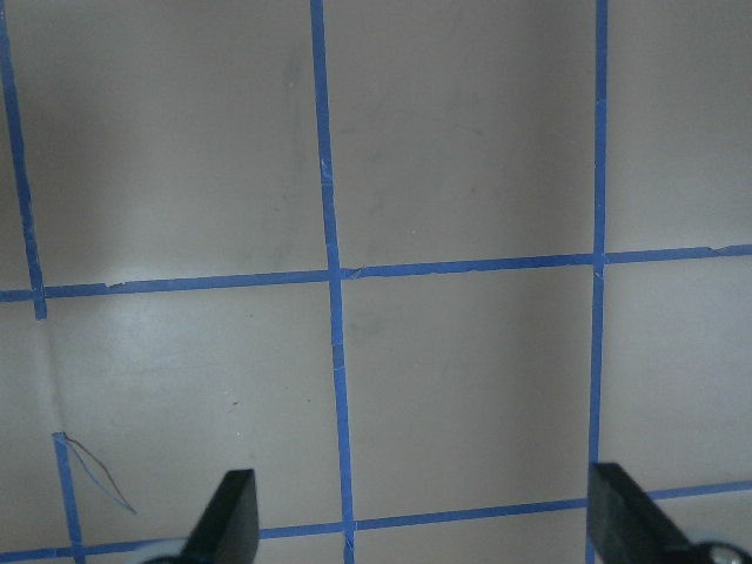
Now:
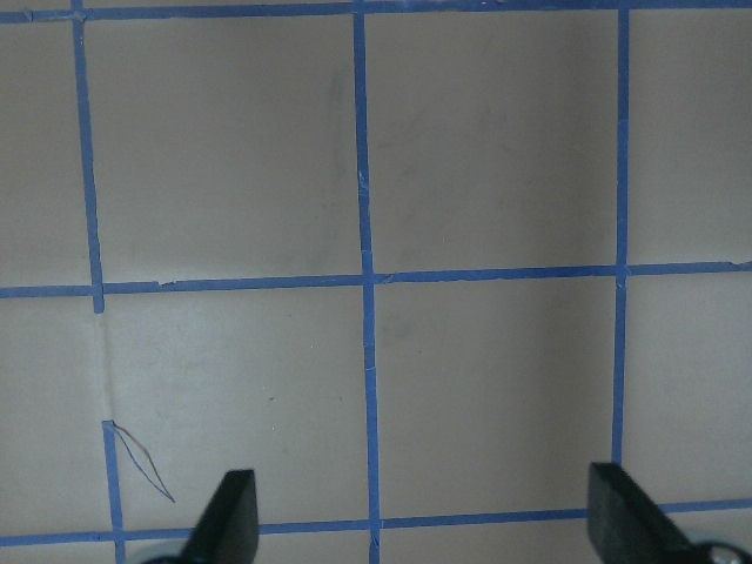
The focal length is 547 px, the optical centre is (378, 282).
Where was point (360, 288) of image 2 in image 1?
[326, 284]
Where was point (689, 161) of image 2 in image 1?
[668, 143]
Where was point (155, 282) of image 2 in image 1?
[102, 284]
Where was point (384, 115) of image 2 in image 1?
[347, 97]
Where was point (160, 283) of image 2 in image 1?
[107, 285]
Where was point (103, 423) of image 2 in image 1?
[54, 436]
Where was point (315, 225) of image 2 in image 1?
[275, 218]
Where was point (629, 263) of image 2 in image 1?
[606, 251]
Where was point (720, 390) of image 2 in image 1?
[698, 378]
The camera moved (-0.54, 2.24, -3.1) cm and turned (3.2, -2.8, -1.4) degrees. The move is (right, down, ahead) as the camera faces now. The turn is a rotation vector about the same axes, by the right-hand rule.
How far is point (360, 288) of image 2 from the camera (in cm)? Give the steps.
In image 1: (326, 284)
Lens distortion: small
Without the rotation = (326, 284) rotated by (-3.2, 2.8, 1.4) degrees = (352, 314)
Disparity in y = 314 − 288 = 26 px
Pixels from centre = 314 − 282 = 32 px
Depth = (focal length × move down − pixels from centre × move ahead) ÷ disparity = (547 × 2.24 − 32 × (-3.1)) ÷ 26 = (1225.28 − (-99.2)) ÷ 26 = 1324.48 ÷ 26 = 50.9 cm
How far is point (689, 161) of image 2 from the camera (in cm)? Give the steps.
In image 1: (668, 143)
Lens distortion: small
Without the rotation = (668, 143) rotated by (-3.2, 2.8, 1.4) degrees = (702, 179)
Disparity in y = 179 − 161 = 18 px
Pixels from centre = 179 − 282 = -103 px
Depth = (focal length × move down − pixels from centre × move ahead) ÷ disparity = (547 × 2.24 − (-103) × (-3.1)) ÷ 18 = (1225.28 − 319.3) ÷ 18 = 905.98 ÷ 18 = 50.3 cm
